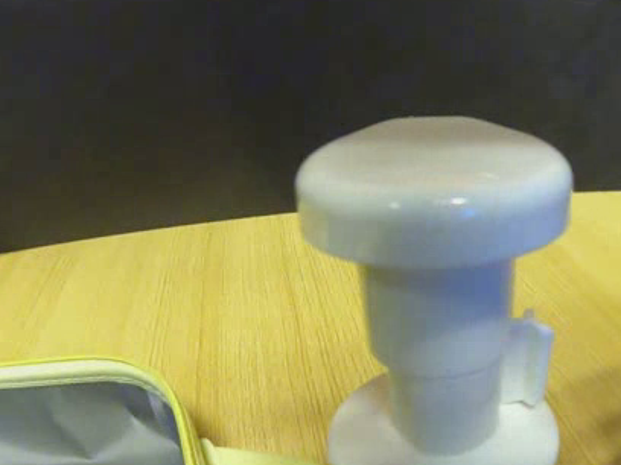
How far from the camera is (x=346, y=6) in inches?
15.49

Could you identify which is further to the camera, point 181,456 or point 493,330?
point 181,456

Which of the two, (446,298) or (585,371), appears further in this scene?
(585,371)

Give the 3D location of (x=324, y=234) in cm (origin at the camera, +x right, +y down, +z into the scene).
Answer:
(0.2, 0.0, 6.4)

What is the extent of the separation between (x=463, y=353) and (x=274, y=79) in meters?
0.412

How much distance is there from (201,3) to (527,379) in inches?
16.16

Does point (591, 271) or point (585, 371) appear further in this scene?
point (591, 271)

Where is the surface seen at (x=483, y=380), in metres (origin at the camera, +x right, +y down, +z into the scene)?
(0.027, 0.027, 0.070)

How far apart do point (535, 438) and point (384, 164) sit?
6.6 cm

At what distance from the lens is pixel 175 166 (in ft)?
1.540

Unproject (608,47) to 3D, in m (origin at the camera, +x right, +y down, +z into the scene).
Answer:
(0.305, -0.247, 0.424)

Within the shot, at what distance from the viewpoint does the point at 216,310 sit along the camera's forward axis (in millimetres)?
405

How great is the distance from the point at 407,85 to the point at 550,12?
17.4cm

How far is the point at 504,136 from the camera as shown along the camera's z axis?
0.226ft

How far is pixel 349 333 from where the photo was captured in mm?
359

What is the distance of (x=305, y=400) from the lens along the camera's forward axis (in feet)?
1.000

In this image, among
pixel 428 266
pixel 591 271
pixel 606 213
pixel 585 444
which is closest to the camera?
pixel 428 266

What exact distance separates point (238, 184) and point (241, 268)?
0.340ft

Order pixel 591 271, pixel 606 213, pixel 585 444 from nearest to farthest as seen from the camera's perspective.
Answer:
pixel 585 444, pixel 591 271, pixel 606 213

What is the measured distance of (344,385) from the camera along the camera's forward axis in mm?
311

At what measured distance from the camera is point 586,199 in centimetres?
53.4

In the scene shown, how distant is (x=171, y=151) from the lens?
45.8cm

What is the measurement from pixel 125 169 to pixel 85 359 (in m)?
0.267
